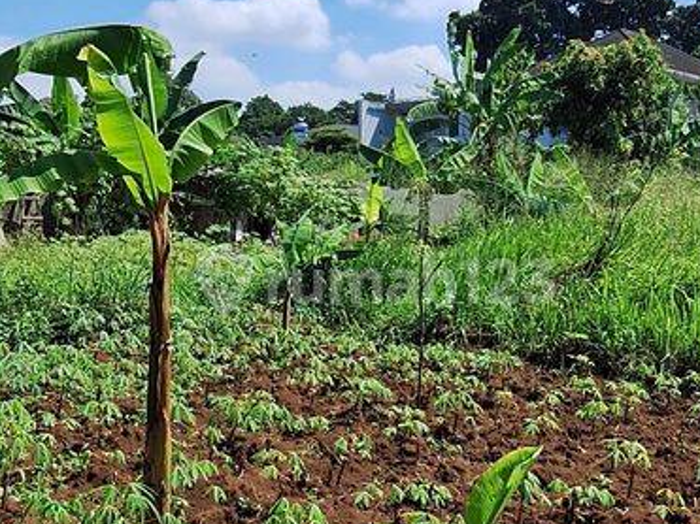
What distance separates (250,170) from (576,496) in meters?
10.7

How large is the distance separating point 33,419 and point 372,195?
446 cm

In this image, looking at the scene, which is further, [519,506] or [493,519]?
[519,506]

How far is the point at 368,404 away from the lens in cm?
502

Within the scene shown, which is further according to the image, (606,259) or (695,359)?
(606,259)

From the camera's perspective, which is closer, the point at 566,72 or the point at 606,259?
the point at 606,259

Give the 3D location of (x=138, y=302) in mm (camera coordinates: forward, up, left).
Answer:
(7106, -340, 1757)

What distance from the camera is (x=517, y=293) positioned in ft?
24.7

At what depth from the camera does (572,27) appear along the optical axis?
4923 cm

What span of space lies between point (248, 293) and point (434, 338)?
6.26 ft

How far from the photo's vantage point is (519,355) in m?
6.78

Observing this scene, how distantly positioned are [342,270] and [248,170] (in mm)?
5737

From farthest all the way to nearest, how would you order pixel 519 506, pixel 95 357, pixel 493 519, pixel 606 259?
pixel 606 259, pixel 95 357, pixel 519 506, pixel 493 519

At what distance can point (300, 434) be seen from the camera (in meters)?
4.46

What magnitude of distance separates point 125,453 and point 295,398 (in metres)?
1.33

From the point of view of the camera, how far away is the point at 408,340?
7.19 m

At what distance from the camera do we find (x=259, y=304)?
26.5 ft

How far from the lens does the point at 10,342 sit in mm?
5958

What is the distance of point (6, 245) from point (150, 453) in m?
9.17

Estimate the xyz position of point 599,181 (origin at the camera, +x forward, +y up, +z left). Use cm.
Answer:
(1186, 113, -352)

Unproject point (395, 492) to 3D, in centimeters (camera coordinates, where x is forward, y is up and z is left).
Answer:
(348, -96, -19)

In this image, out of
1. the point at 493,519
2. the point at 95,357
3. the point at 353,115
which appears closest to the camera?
the point at 493,519

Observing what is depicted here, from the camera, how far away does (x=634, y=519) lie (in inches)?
140
